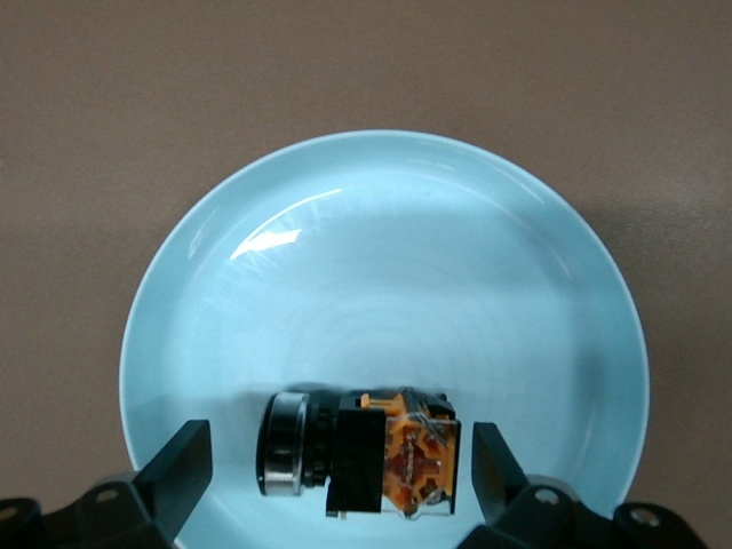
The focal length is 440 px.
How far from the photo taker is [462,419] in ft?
0.553

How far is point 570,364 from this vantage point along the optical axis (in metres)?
0.162

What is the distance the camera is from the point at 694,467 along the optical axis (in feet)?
0.567

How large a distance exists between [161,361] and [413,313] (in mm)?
94

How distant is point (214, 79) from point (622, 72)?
0.151 meters

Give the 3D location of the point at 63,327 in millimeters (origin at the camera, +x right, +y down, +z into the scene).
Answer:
(-123, 19, 176)

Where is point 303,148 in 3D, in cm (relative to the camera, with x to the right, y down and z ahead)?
(-2.3, -4.5, 15.1)

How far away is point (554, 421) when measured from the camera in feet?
0.546

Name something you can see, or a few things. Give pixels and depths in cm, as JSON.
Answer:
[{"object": "glossy pale-blue round plate", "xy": [378, 264], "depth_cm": 16.3}, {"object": "orange switch", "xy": [360, 467], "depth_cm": 14.5}]

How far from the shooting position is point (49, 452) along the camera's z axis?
181mm

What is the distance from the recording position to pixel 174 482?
12.3 cm

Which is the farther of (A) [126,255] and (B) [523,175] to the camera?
(A) [126,255]

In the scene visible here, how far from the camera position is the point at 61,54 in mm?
167

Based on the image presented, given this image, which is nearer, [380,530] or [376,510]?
[376,510]

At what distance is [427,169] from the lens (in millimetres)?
155

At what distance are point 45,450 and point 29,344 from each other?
4.4 centimetres

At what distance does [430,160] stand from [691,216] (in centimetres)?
10.2
